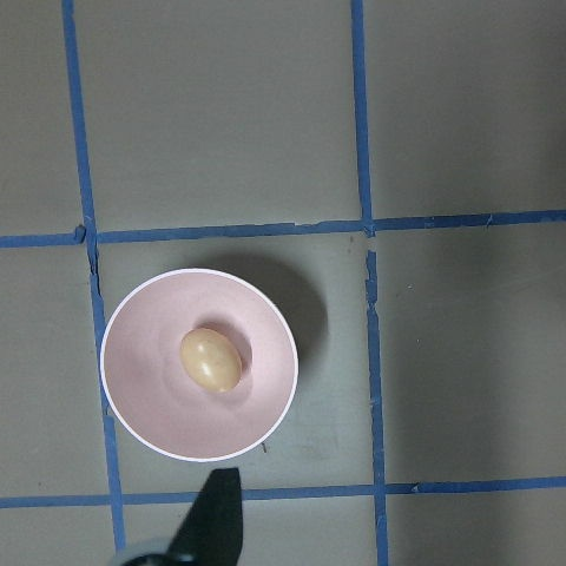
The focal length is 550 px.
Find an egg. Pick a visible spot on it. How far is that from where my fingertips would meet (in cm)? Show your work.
Where the fingertips would meet: pixel (404, 481), depth ≈ 16.0 cm
Egg: pixel (210, 359), depth ≈ 44.7 cm
Forward = object depth − fingertip depth = 44.7 − 16.0 = 28.7 cm
Right of the fingertips ≈ -13.6 cm
Down from the fingertips ≈ 0.3 cm
Total distance = √(forward² + right² + down²) = √(28.7² + (-13.6)² + 0.3²) = 31.8 cm
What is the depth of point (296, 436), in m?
0.49
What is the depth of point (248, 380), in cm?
47.5
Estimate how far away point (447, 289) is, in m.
0.47
